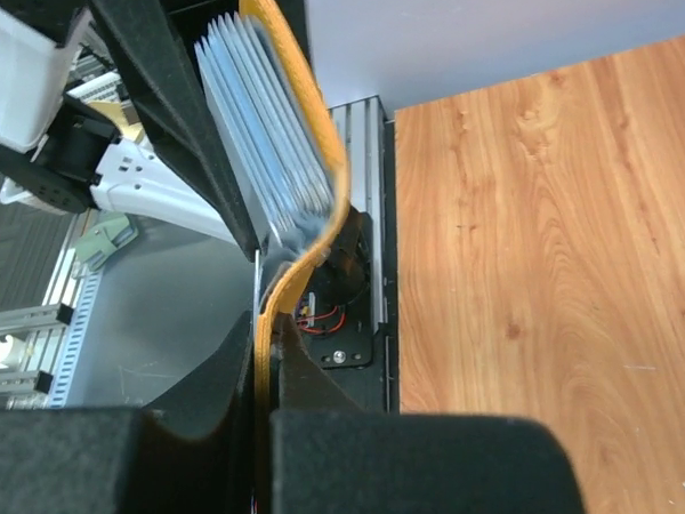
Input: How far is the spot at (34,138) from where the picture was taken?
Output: 38.1 cm.
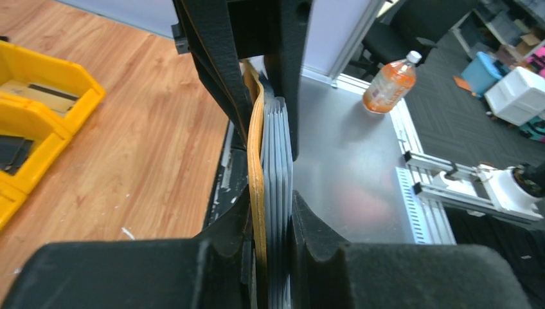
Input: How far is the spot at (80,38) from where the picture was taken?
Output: 65.1 cm.
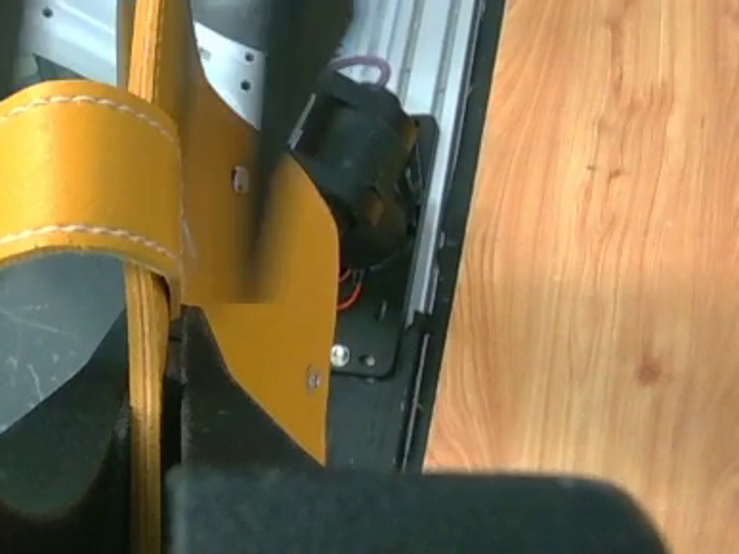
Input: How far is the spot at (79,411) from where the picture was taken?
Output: 9.0 cm.
